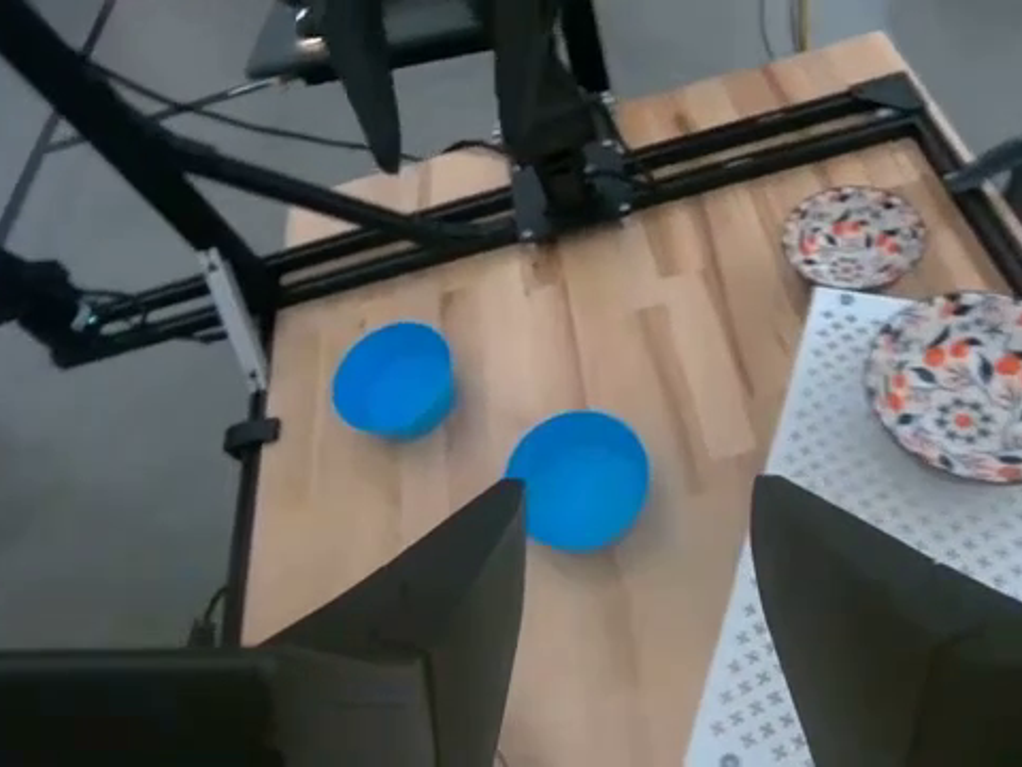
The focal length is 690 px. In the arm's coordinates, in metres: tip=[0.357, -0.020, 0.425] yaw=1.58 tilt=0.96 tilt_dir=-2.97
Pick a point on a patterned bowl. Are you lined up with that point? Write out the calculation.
Patterned bowl: at (991, 376)
Spot straight below the gripper: (730, 737)
Error right in the image ≈ 0.168 m
Error up in the image ≈ 0.174 m
Image right, in the arm's axes = (cos(yaw), sin(yaw)) = (cos(1.58), sin(1.58)) = (-0.009, 1.000)
Image up, in the arm's axes = (-sin(yaw), cos(yaw)) = (-1.000, -0.009)
Move = error right × image right + error up × image up = 0.168 × (-0.009, 1.000) + 0.174 × (-1.000, -0.009) = (-0.176, 0.166) m
Goal = tip + move = (0.357, -0.020) + (-0.176, 0.166) = (0.181, 0.146) m
Length of the move = √((-0.176)² + 0.166²) = 0.242 m
Lined up (within 0.02 m)? 0.242 ≥ 0.02, so no
